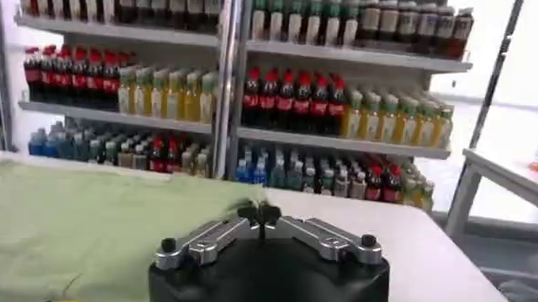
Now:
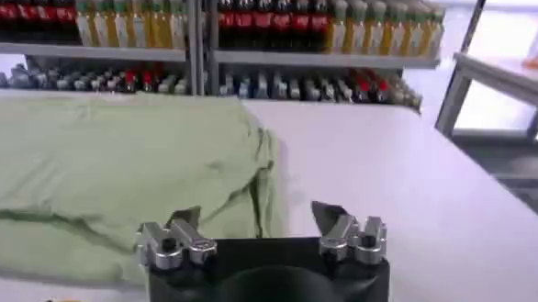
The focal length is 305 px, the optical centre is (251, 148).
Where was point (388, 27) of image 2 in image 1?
[400, 119]
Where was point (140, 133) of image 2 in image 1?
[173, 215]
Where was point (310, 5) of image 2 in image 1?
[328, 94]
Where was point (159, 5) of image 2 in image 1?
[192, 84]
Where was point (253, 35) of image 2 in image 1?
[274, 116]
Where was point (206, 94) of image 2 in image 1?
[225, 167]
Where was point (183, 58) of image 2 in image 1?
[208, 130]
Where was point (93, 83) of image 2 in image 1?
[122, 145]
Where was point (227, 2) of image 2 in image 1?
[253, 86]
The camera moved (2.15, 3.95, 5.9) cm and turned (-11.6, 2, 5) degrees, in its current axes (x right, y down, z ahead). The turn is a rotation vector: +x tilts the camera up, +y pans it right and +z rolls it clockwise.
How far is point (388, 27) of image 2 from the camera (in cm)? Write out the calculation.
Same point in image 1: (400, 119)
Lens distortion: small
Corrected for the turn = (400, 119) rotated by (11.6, -2, -5) degrees = (387, 43)
Disparity in y = 43 - 27 = 16 px
Pixels from centre = 43 - 148 = -105 px
Depth = (focal length * move down - pixels from centre * move ahead) / disparity = (305 * 3.95 - (-105) * 5.9) / 16 = (1204.75 - (-619.5)) / 16 = 1824.25 / 16 = 114.0 cm
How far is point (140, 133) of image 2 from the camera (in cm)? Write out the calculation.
Same point in image 1: (173, 215)
Lens distortion: small
Corrected for the turn = (173, 215) rotated by (11.6, -2, -5) degrees = (167, 159)
Disparity in x = 167 - 140 = 27 px
Pixels from centre = 167 - 251 = -84 px
Depth = (focal length * move right - pixels from centre * move ahead) / disparity = (305 * 2.15 - (-84) * 5.9) / 27 = (655.75 - (-495.6)) / 27 = 1151.35 / 27 = 42.6 cm
